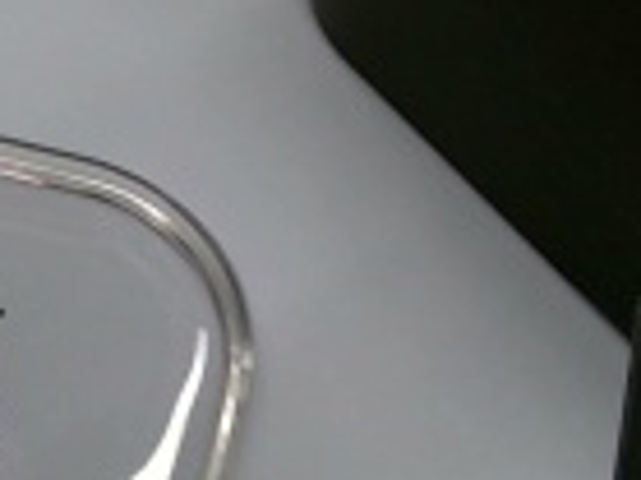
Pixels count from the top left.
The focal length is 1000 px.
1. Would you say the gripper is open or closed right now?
I can't tell whether the gripper is open or closed, because only dark shapes show at the right edge.
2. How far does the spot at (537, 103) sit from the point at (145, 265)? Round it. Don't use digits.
Eight centimetres
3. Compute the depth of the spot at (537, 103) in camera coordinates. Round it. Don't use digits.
Twenty centimetres
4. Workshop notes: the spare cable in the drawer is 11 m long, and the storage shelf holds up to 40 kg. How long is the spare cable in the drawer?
The spare cable in the drawer is 11 m long.
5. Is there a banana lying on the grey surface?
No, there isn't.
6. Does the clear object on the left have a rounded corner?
Yes, it does.
